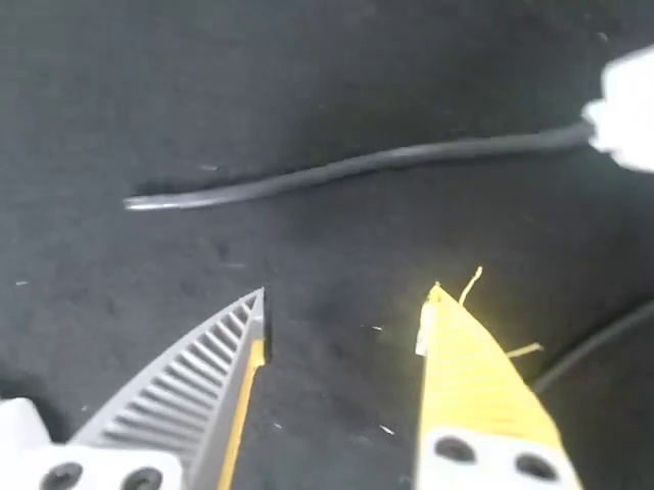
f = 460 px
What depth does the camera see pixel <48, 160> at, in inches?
5.4
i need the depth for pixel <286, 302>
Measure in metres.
0.149
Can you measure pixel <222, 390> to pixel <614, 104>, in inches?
4.7
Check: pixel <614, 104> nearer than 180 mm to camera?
yep
